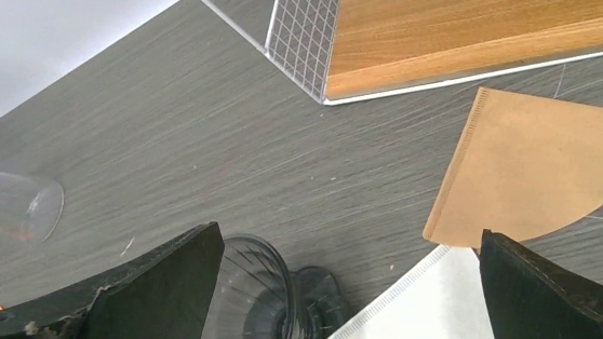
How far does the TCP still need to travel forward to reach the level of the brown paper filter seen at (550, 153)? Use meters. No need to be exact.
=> 0.12 m
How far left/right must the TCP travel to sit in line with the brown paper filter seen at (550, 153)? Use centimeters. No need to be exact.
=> right: 12 cm
